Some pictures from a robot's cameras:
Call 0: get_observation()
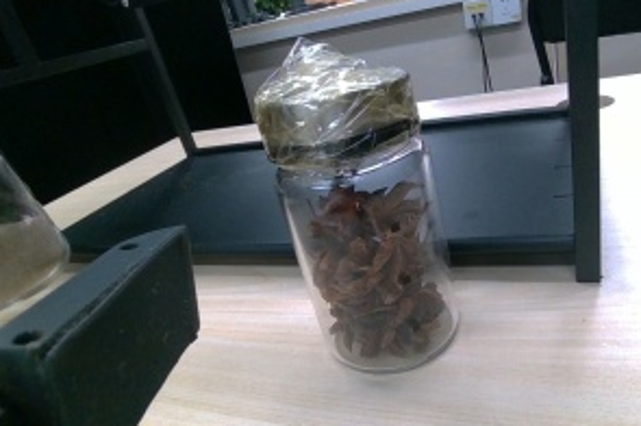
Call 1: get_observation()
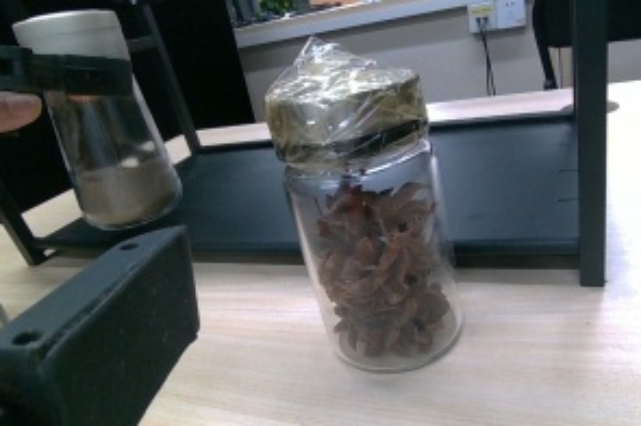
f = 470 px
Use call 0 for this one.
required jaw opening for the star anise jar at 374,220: 6.0 centimeters
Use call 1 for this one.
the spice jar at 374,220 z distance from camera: 18.6 centimeters
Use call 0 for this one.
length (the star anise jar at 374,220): 14.2 centimeters
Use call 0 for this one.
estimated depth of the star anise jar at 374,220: 18.5 centimeters
